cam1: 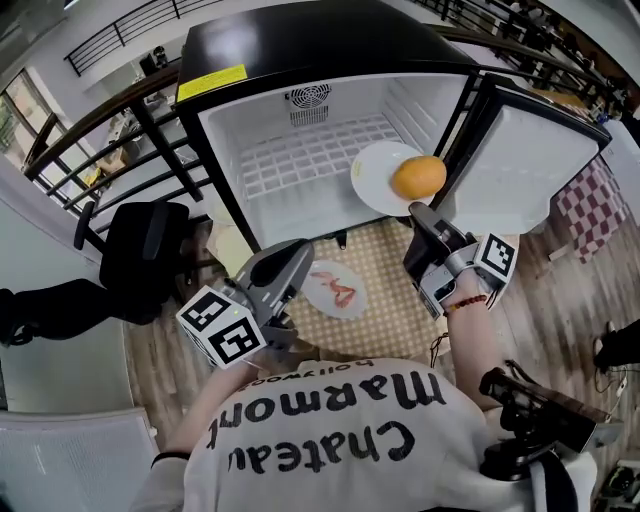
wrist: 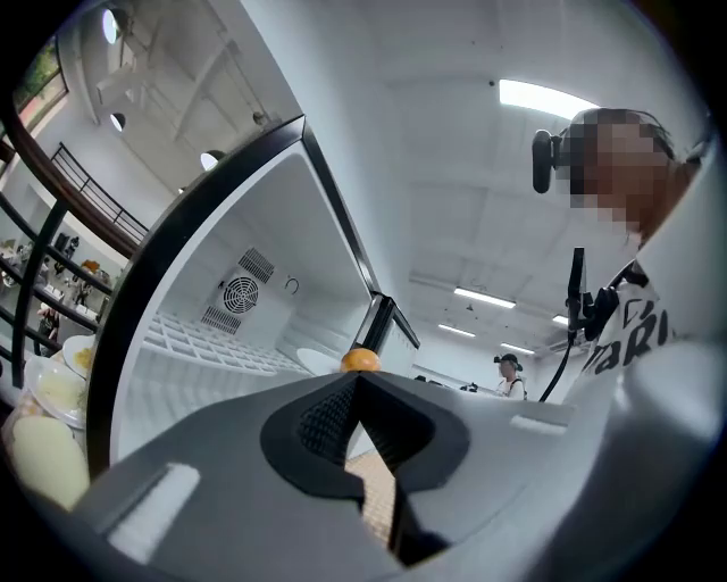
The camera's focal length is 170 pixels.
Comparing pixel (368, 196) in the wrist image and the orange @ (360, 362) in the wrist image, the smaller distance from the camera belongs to the orange @ (360, 362) in the wrist image.
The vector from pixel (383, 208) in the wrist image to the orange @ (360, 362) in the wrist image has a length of 2.29 m.
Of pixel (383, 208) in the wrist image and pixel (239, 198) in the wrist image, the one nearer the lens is pixel (239, 198) in the wrist image.
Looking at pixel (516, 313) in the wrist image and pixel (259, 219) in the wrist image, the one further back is pixel (516, 313) in the wrist image.
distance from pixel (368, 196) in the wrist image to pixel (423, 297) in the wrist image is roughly 4.16 m
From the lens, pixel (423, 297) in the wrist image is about 5.29 m away.
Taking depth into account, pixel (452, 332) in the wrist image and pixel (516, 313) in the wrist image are 2.63 m apart.
